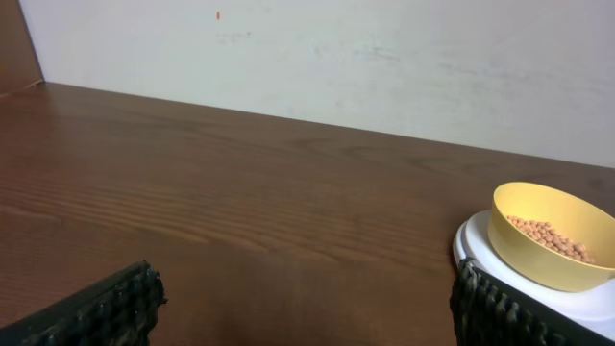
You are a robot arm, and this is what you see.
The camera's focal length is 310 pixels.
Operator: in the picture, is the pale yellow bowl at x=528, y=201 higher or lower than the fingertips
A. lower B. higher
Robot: B
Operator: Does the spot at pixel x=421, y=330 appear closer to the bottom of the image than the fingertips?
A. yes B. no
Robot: A
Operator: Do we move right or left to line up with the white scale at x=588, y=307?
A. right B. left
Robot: A
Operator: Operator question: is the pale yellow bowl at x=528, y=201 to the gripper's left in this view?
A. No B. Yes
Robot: A
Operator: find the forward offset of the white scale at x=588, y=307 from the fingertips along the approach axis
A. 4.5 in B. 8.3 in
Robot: A
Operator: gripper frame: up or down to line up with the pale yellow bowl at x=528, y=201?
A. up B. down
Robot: B
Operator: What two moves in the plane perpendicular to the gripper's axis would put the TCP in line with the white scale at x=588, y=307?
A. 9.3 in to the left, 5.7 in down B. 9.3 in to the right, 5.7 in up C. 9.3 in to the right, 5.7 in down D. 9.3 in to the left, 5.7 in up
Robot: C
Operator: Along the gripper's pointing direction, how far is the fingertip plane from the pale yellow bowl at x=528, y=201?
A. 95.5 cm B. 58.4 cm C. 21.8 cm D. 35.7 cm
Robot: C
